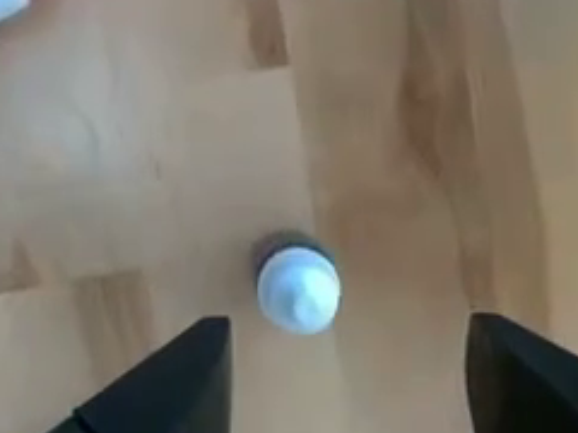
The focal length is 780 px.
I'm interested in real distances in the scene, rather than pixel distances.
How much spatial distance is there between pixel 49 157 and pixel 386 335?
0.312 ft

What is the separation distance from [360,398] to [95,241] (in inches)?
3.08

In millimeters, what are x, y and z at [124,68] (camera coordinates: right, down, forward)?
(-40, -36, 190)

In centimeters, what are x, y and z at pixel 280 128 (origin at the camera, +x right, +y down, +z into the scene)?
(-0.2, -2.2, 19.4)

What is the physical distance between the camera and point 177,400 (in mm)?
78

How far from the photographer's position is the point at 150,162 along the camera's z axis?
7.58 inches

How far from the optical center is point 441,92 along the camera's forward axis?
19.6cm

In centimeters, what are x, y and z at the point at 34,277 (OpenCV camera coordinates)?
(-6.3, 1.5, 19.3)

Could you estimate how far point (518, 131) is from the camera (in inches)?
7.83

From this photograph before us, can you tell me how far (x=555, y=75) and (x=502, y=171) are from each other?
0.028m

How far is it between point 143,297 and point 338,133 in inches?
2.50

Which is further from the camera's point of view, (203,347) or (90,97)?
(90,97)

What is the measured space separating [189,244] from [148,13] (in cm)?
5.7

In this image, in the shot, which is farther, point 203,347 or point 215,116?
point 215,116

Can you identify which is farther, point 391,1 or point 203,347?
point 391,1

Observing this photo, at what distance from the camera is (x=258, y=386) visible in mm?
200

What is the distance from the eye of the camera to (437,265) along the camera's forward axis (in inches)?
7.90

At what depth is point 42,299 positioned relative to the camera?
194 millimetres

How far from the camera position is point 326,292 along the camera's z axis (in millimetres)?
171

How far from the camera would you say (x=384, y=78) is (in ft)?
0.639

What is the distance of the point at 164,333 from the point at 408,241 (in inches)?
2.58
